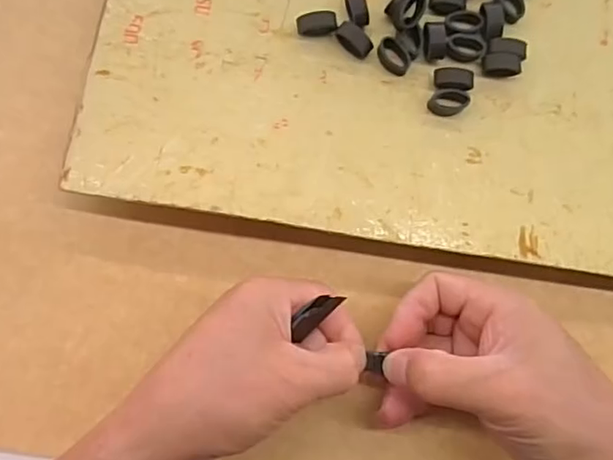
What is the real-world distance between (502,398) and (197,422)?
5.05 inches

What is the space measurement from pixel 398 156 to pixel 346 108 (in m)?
0.039

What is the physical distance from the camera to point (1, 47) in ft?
1.060

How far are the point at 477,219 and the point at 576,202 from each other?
0.194ft

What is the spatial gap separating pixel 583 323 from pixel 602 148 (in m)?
0.101

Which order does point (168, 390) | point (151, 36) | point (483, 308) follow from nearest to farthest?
point (168, 390), point (483, 308), point (151, 36)

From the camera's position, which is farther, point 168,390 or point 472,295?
point 472,295

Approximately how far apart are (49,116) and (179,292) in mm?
128

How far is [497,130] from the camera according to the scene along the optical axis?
329 millimetres

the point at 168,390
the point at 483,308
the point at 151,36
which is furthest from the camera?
the point at 151,36

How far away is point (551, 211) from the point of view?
1.058ft

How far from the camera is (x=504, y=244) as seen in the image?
0.315 m

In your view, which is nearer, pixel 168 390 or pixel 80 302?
pixel 168 390

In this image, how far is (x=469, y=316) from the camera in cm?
29.0

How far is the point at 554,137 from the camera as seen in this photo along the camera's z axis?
33.2 cm

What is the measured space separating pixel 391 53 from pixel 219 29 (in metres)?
0.099

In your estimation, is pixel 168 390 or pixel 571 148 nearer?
pixel 168 390

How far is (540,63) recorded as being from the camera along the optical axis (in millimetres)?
335

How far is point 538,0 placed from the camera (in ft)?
1.123

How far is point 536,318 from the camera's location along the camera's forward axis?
0.277 metres

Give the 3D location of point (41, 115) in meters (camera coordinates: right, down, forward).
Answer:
(-0.155, -0.067, 0.325)

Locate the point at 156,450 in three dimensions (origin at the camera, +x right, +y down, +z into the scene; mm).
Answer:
(-60, 88, 234)

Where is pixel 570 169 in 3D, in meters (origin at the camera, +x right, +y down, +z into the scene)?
(0.148, -0.035, 0.330)
